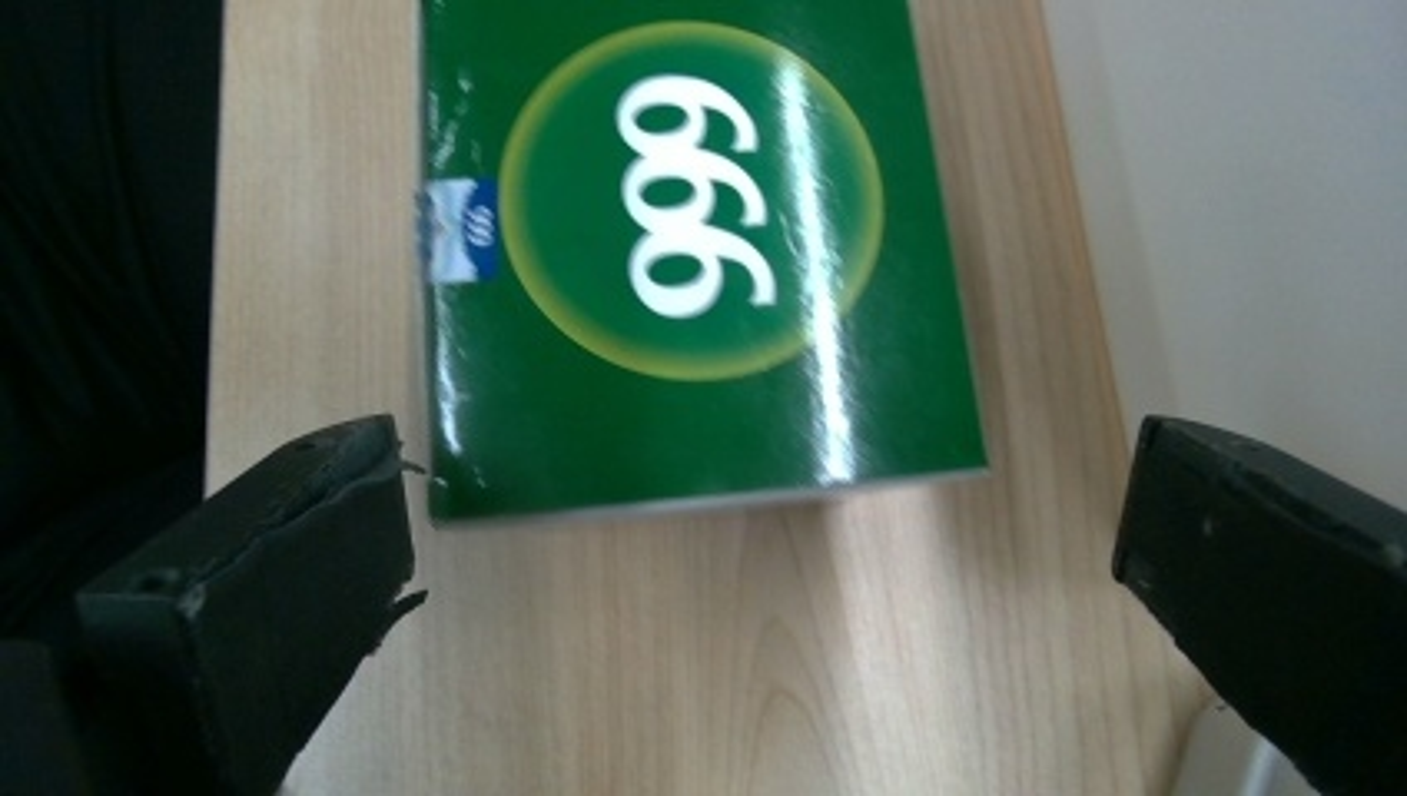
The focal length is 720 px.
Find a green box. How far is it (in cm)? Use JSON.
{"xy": [695, 339], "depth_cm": 9.8}
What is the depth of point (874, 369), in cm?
9.9
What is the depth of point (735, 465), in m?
0.096
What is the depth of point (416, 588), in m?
0.161
